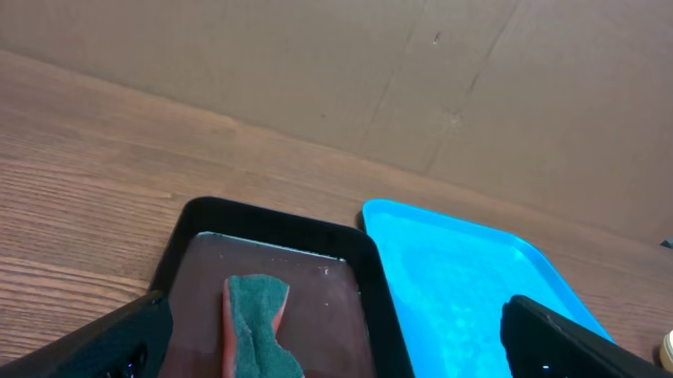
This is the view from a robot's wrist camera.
> In three-dimensional space, how far apart are the spot at <442, 247> and the spot at <169, 138>? Roughly is fine.
0.40 metres
> From the camera's viewpoint, is the spot at <442, 247> closer in than the spot at <197, 260>? Yes or no?
no
> What is the direct line distance between the spot at <583, 205> and the spot at <562, 166>? Roughly is fine.
0.13 metres
> Could you estimate how far the spot at <370, 360> is from the camera? Roughly is fine.
0.28 metres
